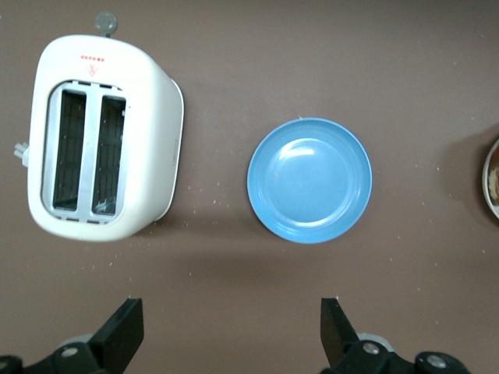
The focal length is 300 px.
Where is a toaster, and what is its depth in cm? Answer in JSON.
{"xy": [99, 157], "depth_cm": 33.3}
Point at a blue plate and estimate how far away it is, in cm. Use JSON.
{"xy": [310, 174], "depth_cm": 49.4}
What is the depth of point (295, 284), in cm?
51.9
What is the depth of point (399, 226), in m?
0.518
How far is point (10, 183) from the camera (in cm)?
47.5
